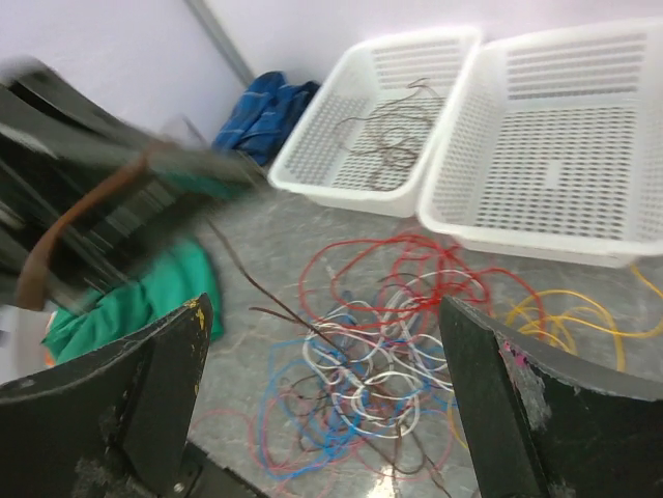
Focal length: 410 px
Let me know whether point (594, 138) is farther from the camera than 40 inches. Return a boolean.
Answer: False
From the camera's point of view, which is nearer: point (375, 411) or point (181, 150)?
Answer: Point (181, 150)
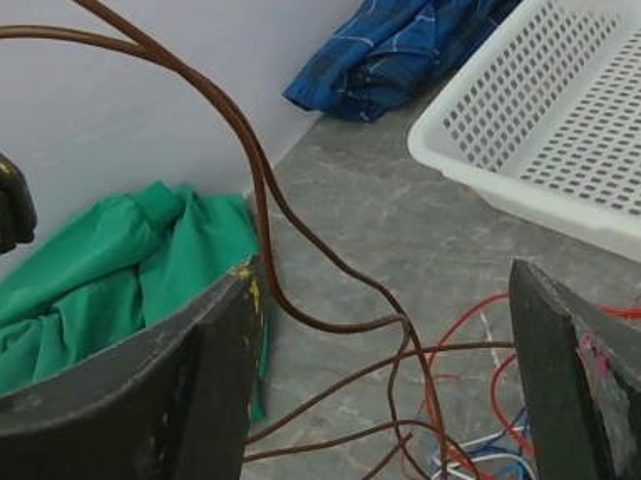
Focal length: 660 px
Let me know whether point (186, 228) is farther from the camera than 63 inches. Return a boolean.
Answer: False
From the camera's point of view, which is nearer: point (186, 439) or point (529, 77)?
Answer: Point (186, 439)
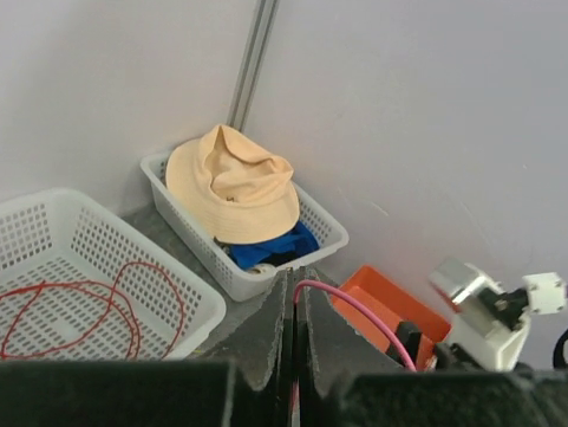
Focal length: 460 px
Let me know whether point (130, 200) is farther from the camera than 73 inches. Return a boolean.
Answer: False
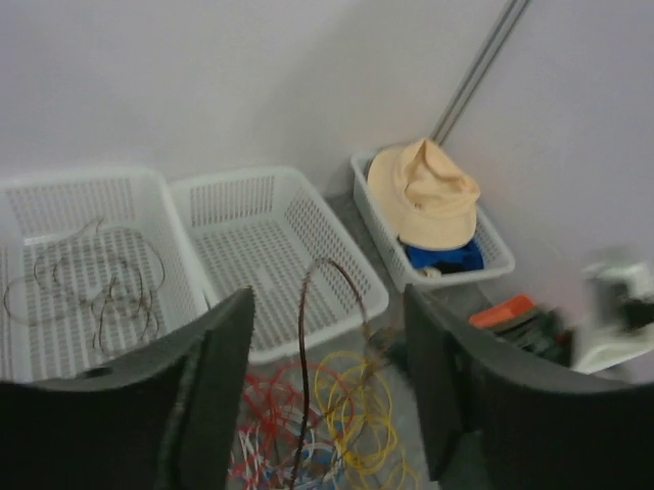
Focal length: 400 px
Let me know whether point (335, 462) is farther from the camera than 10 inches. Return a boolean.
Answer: True
